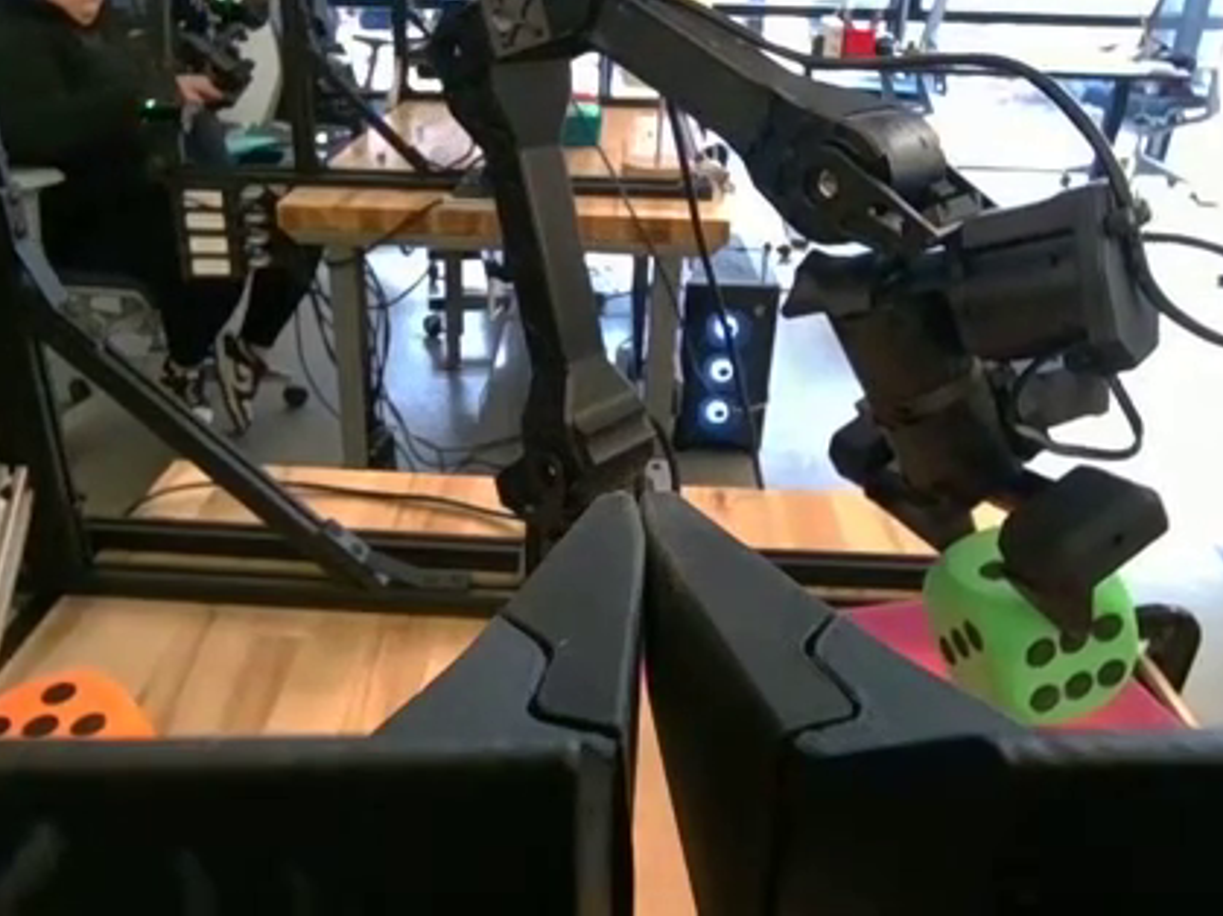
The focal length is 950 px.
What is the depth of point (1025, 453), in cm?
44.6
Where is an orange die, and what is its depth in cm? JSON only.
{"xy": [68, 701], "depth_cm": 48.4}
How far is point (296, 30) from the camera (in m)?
1.718
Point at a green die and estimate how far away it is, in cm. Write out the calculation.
Position in the image: (1043, 672)
Edges: (923, 591), (1130, 672)
Span in pixels = sqrt((1130 - 923)^2 + (672 - 591)^2) = 222 px
True span ≈ 9.8 cm
Depth = focal length * true span / span in pixels = 950 * 9.8 / 222 = 41.9 cm
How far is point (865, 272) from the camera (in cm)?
43.1
